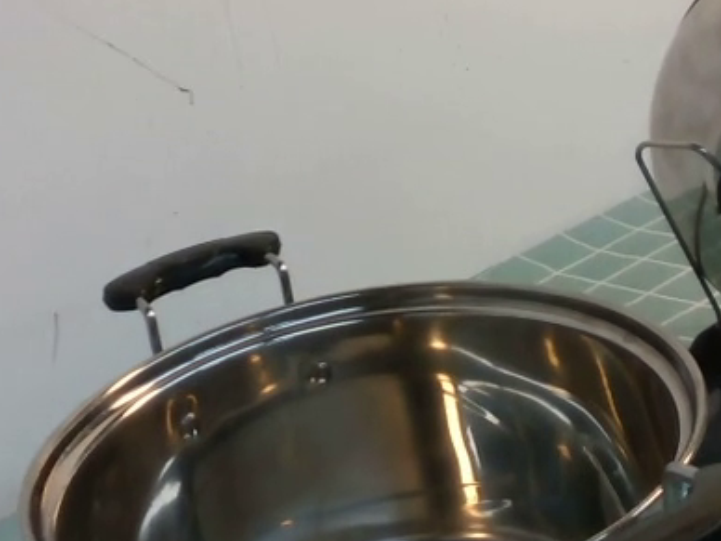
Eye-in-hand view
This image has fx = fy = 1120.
Compare the depth of point (151, 214) and point (567, 129); which is closer to the camera?
point (151, 214)
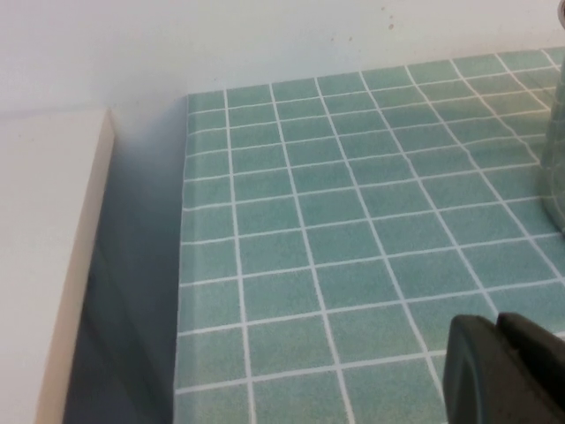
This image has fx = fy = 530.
Compare the depth of point (95, 283) and point (341, 359); which is closer to the camera?
point (341, 359)
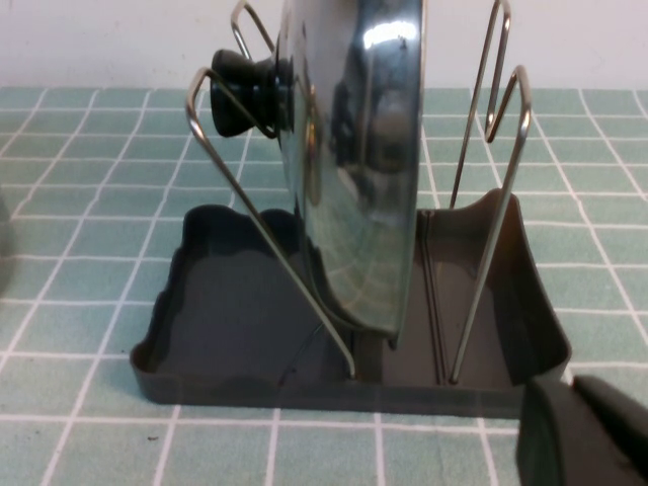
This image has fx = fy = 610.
Compare the depth of point (476, 399) and the tray seen at (223, 304); which is closer to the camera?
point (476, 399)
